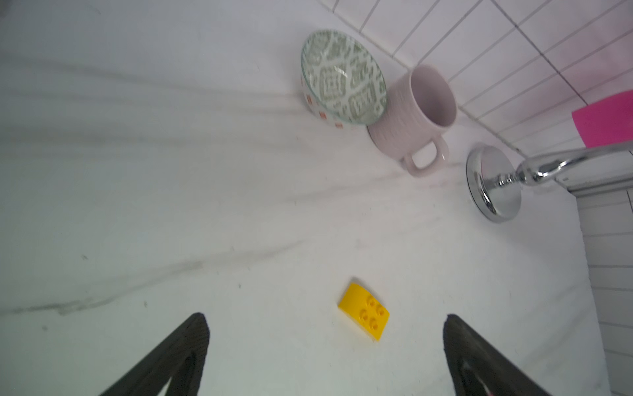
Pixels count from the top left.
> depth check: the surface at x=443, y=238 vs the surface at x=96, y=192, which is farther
surface at x=443, y=238
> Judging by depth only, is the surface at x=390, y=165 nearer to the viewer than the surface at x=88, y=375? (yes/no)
No.
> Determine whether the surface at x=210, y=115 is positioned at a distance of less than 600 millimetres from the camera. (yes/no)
Yes.
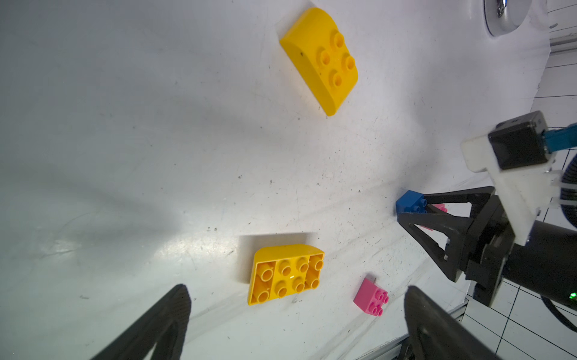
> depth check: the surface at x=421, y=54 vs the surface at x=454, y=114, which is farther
surface at x=454, y=114
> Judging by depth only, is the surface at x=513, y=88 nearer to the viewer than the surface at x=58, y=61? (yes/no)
No.
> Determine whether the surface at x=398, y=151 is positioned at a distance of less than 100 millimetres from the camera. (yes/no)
No.
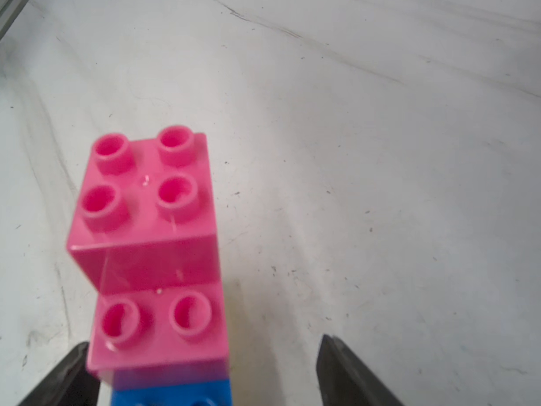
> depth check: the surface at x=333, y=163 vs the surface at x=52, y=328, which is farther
surface at x=333, y=163
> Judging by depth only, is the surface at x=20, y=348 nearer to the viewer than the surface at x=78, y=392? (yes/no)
No.
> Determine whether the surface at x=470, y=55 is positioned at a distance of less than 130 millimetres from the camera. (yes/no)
No.
